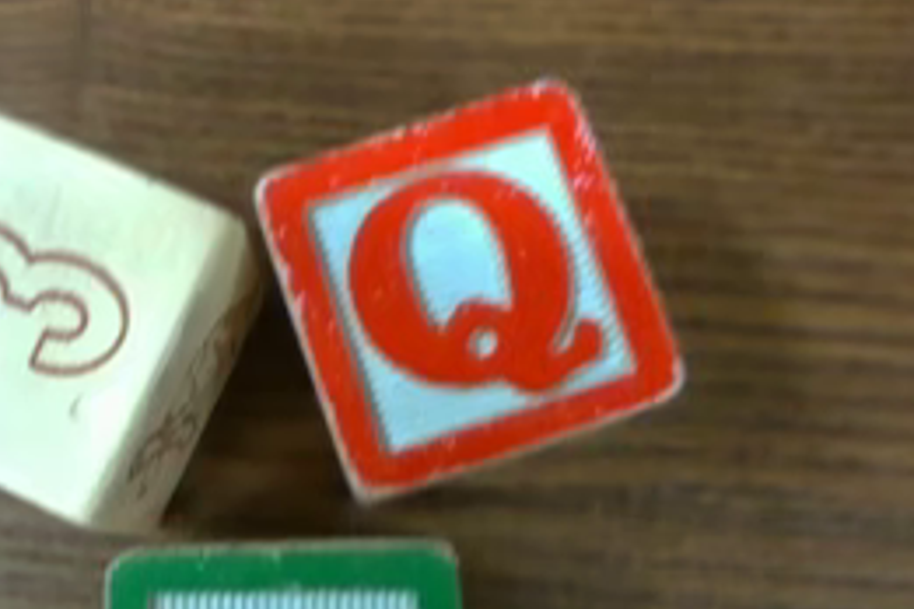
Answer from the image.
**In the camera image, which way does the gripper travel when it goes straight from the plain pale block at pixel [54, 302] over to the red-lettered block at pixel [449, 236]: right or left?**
Right.

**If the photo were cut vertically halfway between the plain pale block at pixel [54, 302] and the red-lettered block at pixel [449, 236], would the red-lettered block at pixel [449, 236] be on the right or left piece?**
Right.

